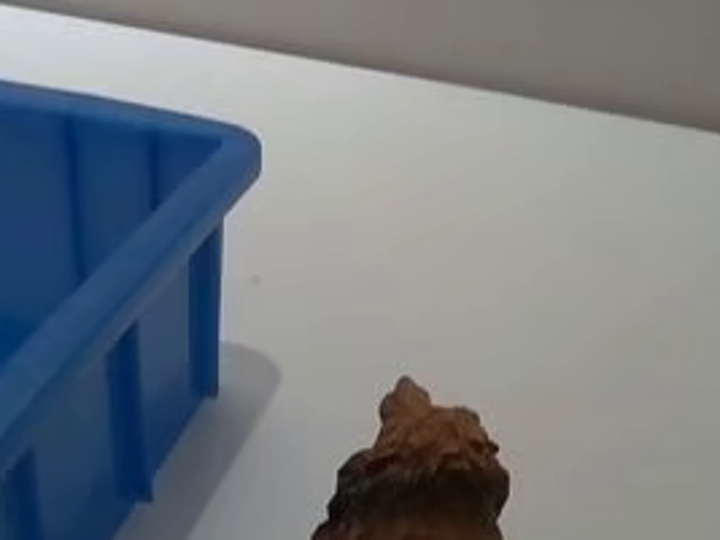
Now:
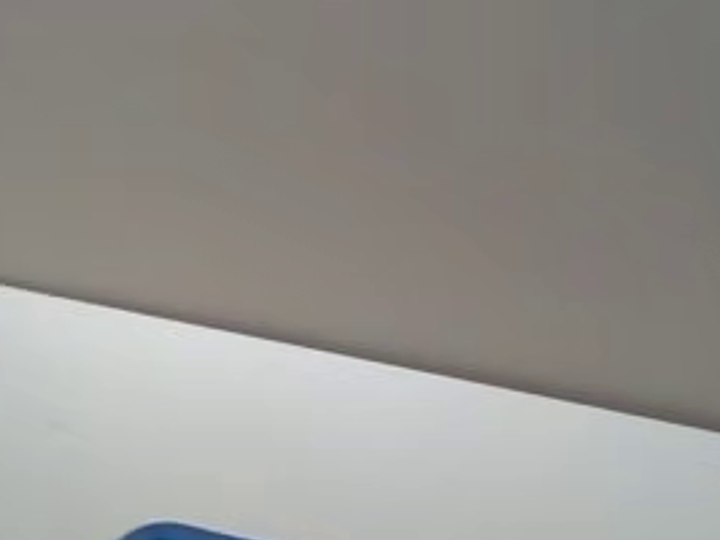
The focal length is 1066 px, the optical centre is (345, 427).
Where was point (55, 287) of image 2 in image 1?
out of view
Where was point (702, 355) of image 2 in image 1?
out of view
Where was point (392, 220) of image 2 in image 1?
out of view
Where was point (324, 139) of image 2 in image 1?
out of view
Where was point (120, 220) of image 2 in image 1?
out of view
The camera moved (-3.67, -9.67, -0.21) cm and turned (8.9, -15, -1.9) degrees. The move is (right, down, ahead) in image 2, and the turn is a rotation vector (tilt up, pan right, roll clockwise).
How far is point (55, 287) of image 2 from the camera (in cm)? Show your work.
Same point in image 1: out of view, so can't triangulate
Depth ≈ 72.4 cm
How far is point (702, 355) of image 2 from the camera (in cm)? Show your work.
Same point in image 1: out of view, so can't triangulate
Depth ≈ 52.5 cm
